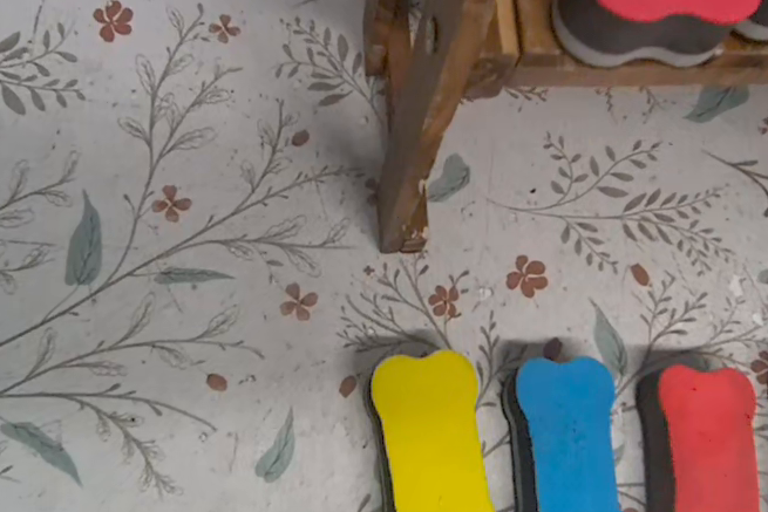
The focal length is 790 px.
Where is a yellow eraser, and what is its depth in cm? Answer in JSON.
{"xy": [421, 390], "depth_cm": 28.3}
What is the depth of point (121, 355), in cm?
29.5
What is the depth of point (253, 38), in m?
0.332
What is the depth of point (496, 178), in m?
0.327
